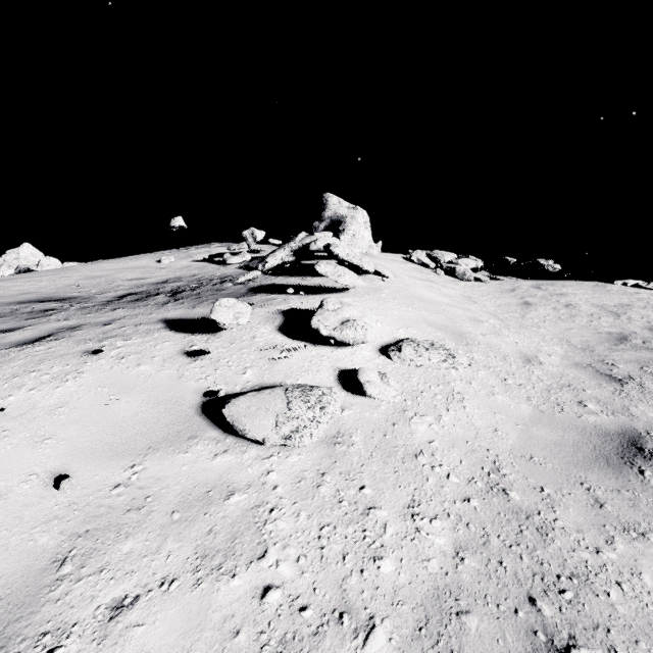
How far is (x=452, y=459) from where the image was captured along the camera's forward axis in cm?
285

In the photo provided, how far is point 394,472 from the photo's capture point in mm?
2635

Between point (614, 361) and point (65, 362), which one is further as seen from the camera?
point (614, 361)

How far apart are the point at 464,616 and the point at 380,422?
1621mm

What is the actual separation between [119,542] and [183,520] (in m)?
0.34

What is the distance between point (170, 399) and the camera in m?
3.20

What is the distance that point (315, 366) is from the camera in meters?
3.95

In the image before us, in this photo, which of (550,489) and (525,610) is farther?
(550,489)

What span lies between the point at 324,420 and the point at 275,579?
130cm

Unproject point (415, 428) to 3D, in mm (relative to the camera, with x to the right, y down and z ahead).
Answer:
(863, 981, 3156)

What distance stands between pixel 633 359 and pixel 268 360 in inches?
258

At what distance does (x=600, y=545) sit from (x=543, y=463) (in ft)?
2.83

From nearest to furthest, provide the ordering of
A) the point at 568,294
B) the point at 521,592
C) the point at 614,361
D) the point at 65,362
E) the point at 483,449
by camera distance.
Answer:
the point at 521,592 → the point at 483,449 → the point at 65,362 → the point at 614,361 → the point at 568,294

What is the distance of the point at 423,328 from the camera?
533cm

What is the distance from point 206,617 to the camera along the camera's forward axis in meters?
1.58

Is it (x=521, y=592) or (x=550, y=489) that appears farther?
(x=550, y=489)

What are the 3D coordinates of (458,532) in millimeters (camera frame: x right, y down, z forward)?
(873, 1358, 2156)

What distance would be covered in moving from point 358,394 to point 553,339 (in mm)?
5648

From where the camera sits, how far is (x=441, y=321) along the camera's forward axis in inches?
231

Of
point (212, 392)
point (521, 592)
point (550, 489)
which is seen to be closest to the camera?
point (521, 592)

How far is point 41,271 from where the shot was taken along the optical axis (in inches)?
391

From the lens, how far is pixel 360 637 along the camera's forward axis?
5.10ft

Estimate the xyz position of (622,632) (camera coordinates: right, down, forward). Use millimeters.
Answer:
(1423, 1467, 1567)
